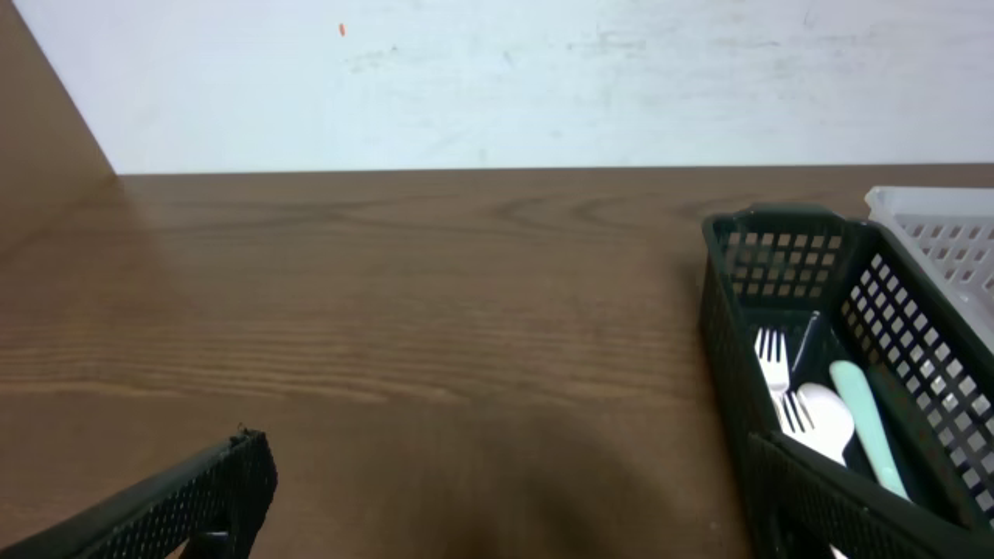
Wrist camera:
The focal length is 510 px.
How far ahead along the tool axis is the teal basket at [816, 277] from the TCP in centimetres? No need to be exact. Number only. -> 28
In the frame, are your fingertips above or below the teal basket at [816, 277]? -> below
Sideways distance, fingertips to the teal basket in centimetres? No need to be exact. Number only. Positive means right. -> 25
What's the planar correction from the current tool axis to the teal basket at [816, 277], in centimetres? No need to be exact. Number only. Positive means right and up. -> 25, -10
